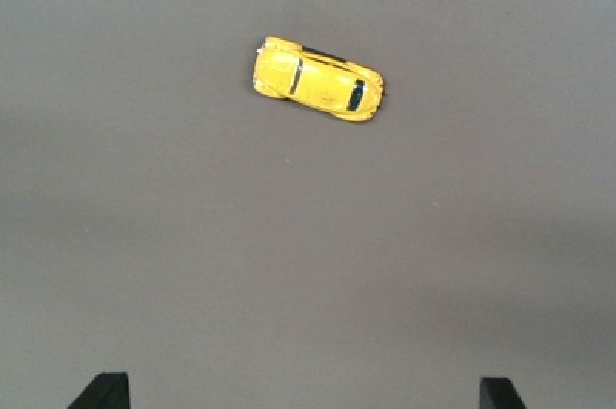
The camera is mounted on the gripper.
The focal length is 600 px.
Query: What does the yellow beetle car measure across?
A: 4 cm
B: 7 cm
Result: A
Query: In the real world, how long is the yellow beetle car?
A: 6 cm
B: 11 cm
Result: B
